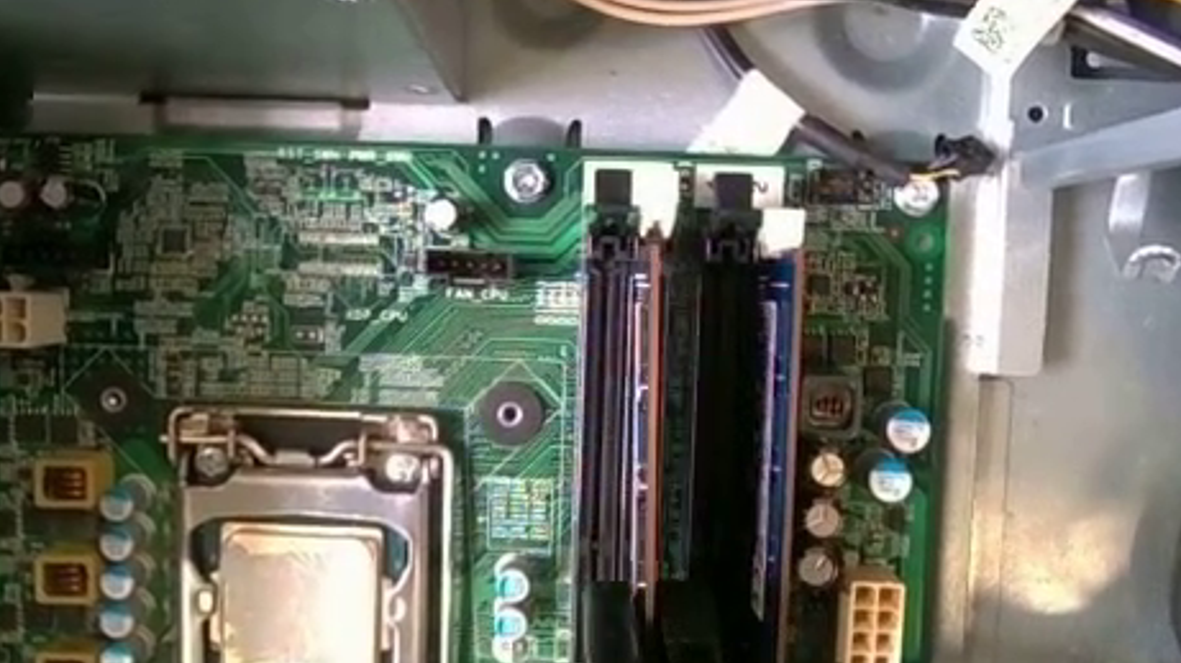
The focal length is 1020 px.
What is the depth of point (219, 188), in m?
0.19
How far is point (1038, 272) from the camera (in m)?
0.19
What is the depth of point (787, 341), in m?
0.16
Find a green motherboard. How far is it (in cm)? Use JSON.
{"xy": [160, 449], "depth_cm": 19.1}
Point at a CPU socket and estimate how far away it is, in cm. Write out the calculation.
Location: (318, 513)
Endpoints: (180, 579), (431, 579)
Apparent span = 431 - 180 = 251 px
Physical span ≈ 4.7 cm
Distance = focal length * physical span / apparent span = 1020 * 4.7 / 251 = 19.1 cm
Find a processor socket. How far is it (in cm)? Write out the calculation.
Location: (301, 584)
Endpoints: (216, 610), (380, 610)
Apparent span = 380 - 216 = 164 px
Physical span ≈ 3.1 cm
Distance = focal length * physical span / apparent span = 1020 * 3.1 / 164 = 19.3 cm
